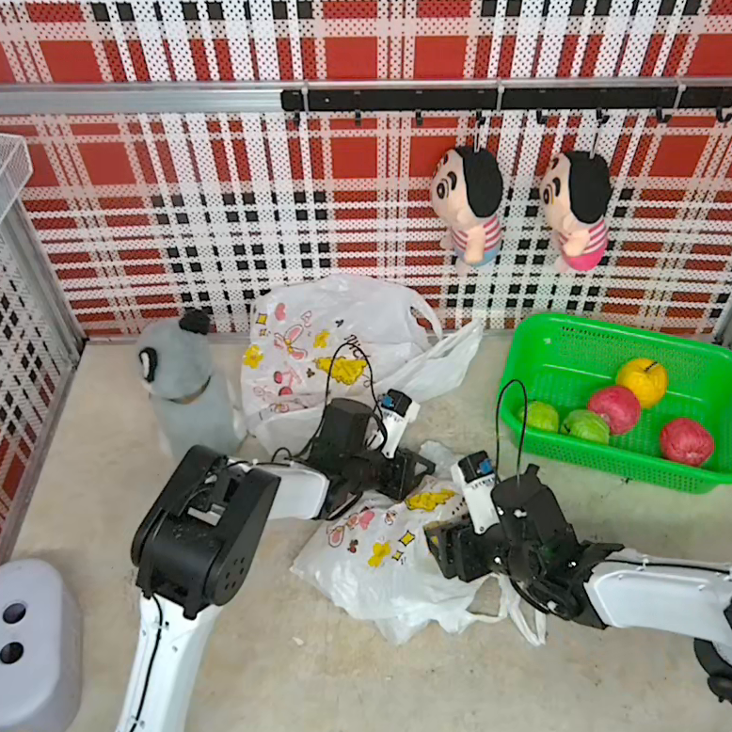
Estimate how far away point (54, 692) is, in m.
0.752
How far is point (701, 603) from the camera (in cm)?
53.7
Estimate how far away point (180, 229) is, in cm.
110.9
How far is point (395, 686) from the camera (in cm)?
85.7
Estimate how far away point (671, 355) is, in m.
1.109
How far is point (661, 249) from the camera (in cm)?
114.9
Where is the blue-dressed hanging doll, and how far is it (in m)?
(468, 184), 0.925 m
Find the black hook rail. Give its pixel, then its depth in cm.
(660, 103), 89.5 cm
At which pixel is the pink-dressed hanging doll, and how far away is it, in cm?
(576, 191), 94.0 cm
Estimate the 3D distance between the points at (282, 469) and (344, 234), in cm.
51.7
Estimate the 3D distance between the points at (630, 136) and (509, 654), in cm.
73.6
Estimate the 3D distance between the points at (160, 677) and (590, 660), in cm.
53.8
